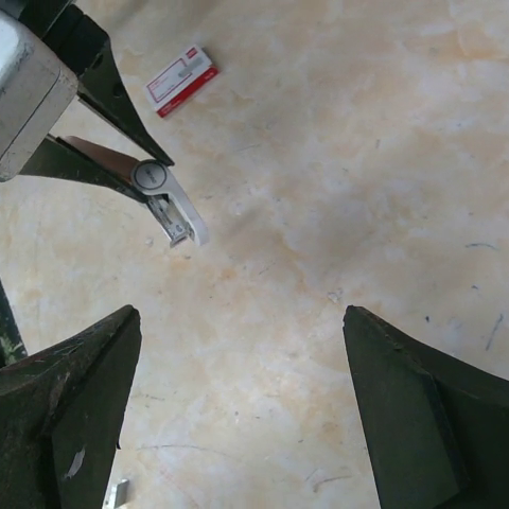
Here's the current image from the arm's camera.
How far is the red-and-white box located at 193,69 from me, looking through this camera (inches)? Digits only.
14.8
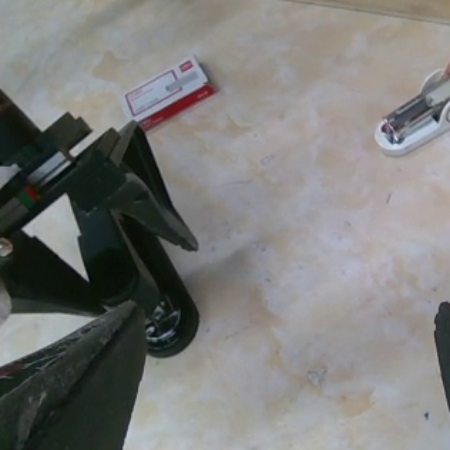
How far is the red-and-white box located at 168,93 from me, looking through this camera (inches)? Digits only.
16.6
